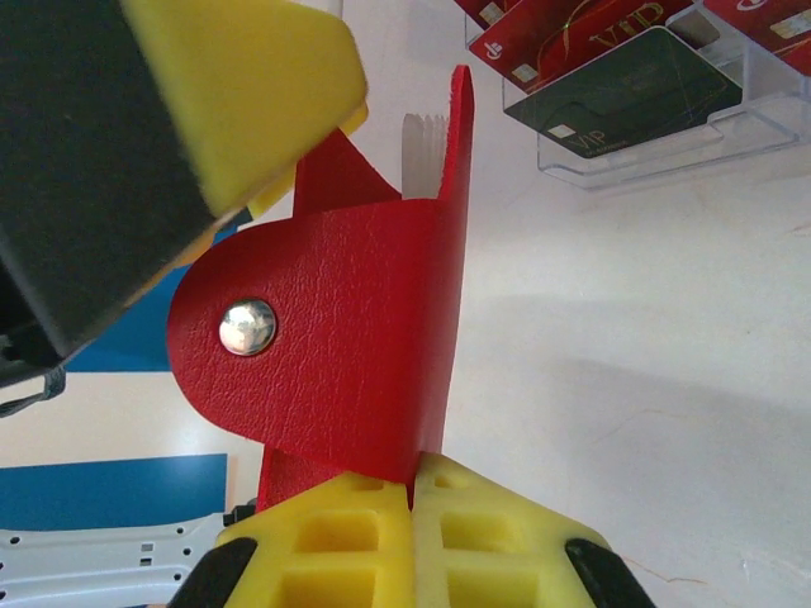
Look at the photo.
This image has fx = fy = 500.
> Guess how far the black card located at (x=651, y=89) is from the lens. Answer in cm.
18 centimeters.
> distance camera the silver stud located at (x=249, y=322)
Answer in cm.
8 centimeters.
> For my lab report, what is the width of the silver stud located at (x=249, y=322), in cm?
1 centimeter.
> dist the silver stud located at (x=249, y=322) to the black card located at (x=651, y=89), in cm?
17 centimeters.
